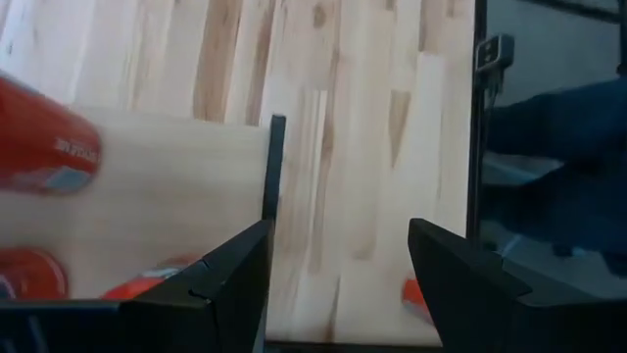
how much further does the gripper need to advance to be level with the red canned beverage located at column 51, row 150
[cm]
That'd be 7.8 cm.

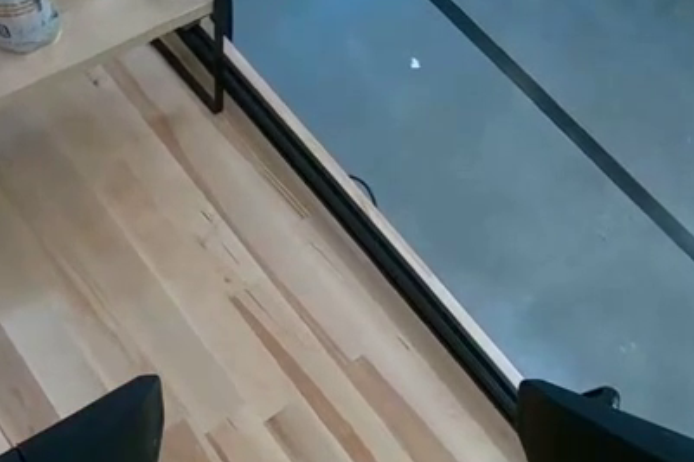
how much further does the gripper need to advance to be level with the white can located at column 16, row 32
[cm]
That'd be 34.8 cm.

